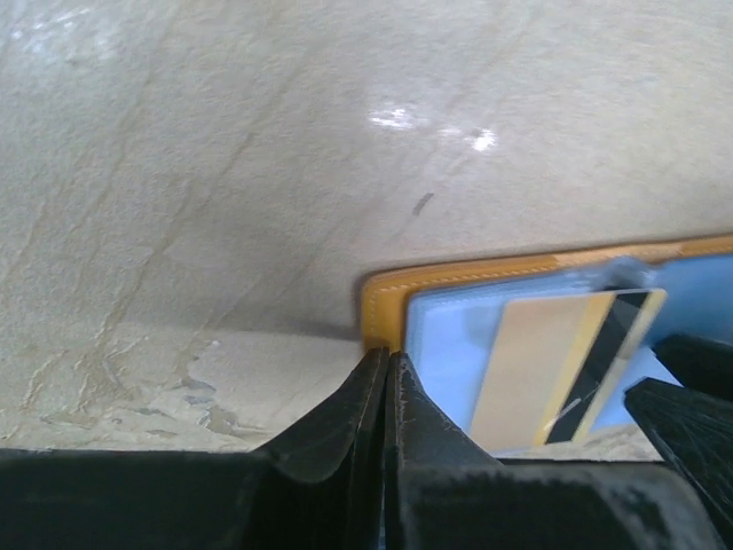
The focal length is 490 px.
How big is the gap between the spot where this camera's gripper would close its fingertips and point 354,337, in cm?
1.3

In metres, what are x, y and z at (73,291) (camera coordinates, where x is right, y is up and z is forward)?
(-0.071, -0.004, 0.126)

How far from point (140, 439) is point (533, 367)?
135mm

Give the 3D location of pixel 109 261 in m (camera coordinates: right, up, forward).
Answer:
(-0.061, 0.003, 0.123)

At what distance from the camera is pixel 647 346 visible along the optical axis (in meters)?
0.170

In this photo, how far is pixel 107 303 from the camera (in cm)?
13.0

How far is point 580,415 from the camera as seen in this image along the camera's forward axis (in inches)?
7.58

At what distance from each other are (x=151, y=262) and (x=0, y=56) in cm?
4.9

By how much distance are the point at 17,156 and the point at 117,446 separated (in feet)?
0.342

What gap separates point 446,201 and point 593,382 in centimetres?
10.3

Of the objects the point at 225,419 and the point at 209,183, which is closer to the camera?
the point at 209,183

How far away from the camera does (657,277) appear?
15.1 cm

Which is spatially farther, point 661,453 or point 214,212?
point 661,453

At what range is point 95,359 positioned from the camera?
14.3cm

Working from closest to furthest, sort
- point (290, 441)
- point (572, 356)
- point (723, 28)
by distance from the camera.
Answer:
point (290, 441) < point (723, 28) < point (572, 356)

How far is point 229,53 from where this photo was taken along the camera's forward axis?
0.316 ft

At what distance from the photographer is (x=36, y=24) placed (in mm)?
90

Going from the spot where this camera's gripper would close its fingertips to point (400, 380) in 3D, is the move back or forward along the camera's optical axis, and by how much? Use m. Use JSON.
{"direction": "back", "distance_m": 0.035}

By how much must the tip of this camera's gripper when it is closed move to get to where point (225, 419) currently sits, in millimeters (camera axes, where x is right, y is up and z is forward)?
(-54, -23, 22)

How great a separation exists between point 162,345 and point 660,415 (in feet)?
0.494

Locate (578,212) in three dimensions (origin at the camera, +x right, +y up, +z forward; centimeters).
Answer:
(6.0, 1.8, 13.5)

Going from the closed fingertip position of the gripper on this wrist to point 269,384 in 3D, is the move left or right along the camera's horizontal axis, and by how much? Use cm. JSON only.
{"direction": "left", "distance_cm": 3.8}

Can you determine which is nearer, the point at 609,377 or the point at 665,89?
the point at 665,89

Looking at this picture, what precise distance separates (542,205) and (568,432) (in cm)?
11.7

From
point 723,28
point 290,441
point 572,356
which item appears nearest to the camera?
point 290,441

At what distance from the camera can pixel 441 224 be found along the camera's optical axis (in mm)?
130

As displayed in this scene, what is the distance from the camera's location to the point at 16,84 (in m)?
0.095
